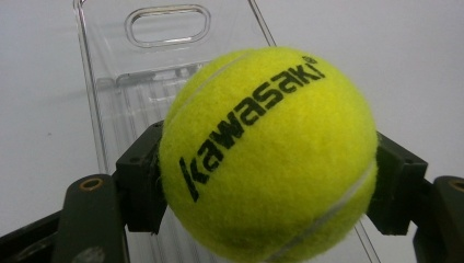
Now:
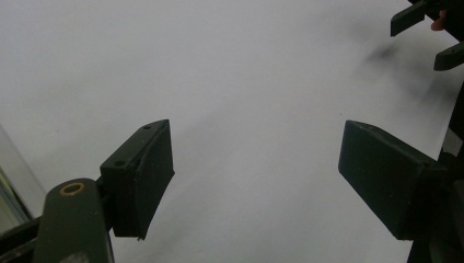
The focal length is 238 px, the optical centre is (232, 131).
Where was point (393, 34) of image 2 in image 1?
out of view
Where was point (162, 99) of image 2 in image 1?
hidden
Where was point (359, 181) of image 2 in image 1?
on the gripper
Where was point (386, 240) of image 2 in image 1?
out of view
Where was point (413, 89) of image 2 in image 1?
out of view
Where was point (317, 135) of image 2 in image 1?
out of view
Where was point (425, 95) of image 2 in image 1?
out of view
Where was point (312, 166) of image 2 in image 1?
out of view
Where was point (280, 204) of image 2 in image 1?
out of view
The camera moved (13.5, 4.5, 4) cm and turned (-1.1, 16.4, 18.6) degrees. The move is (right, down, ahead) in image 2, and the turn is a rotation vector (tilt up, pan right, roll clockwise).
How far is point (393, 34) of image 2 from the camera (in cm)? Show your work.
Match in image 1: out of view, so can't triangulate
Estimated depth ≈ 29.0 cm
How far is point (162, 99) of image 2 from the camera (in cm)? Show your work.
Match in image 1: hidden, so can't triangulate
Estimated depth ≈ 19.0 cm
